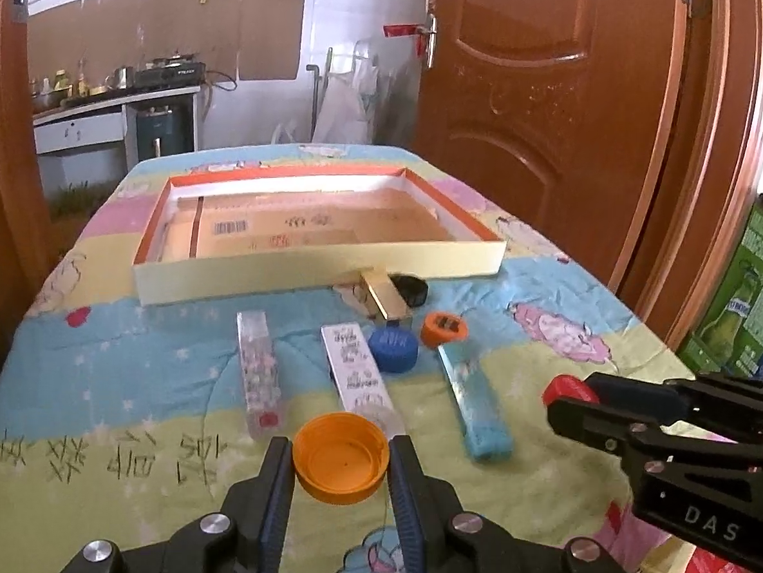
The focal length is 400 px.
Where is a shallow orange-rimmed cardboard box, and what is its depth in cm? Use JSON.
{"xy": [273, 227], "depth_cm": 35.9}
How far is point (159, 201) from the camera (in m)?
0.341
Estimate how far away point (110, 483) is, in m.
0.153
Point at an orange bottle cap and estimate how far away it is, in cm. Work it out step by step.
Position in the image: (340, 454)
Edges: (340, 412), (340, 504)
Span in pixels = 504 - 412 = 92 px
Physical span ≈ 2.9 cm
Depth = focal length · physical span / span in pixels = 400 · 2.9 / 92 = 12.6 cm
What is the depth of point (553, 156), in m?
0.641
